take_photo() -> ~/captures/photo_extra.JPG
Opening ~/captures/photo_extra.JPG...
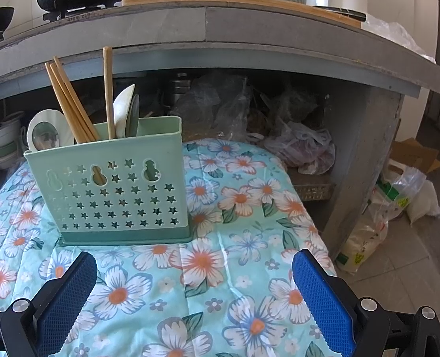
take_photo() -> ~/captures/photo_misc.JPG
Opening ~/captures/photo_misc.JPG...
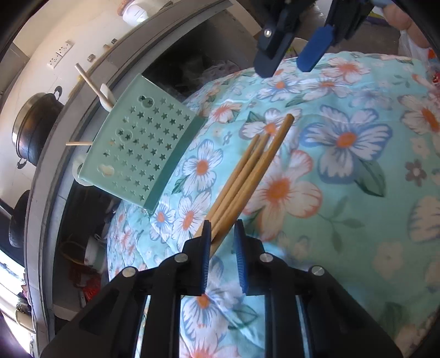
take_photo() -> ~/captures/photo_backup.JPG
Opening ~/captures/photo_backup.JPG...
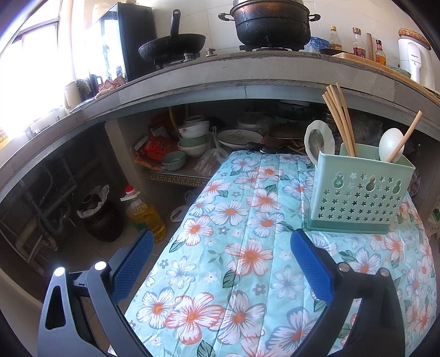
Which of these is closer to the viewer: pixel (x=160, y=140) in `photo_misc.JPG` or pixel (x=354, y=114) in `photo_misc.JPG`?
Pixel (x=354, y=114) in `photo_misc.JPG`.
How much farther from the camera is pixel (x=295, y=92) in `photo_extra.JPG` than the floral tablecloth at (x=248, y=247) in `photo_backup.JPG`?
15.7 inches.
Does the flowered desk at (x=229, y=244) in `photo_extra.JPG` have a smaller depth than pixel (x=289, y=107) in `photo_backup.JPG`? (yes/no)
Yes.
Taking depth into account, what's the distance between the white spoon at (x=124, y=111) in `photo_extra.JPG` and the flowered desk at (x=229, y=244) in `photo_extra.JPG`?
About 7.6 inches.
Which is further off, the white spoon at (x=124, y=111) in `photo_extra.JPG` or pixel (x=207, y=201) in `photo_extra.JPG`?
Pixel (x=207, y=201) in `photo_extra.JPG`.
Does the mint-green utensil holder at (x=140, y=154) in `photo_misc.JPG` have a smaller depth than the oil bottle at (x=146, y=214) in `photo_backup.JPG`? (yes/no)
Yes.
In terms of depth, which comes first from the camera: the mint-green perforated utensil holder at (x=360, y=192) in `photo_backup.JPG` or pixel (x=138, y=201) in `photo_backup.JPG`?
The mint-green perforated utensil holder at (x=360, y=192) in `photo_backup.JPG`.
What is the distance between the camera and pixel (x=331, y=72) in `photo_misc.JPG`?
About 5.4 inches.
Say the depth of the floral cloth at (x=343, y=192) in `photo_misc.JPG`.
About 3.3 inches.
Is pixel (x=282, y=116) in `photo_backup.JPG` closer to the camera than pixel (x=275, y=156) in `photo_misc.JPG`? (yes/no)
No.
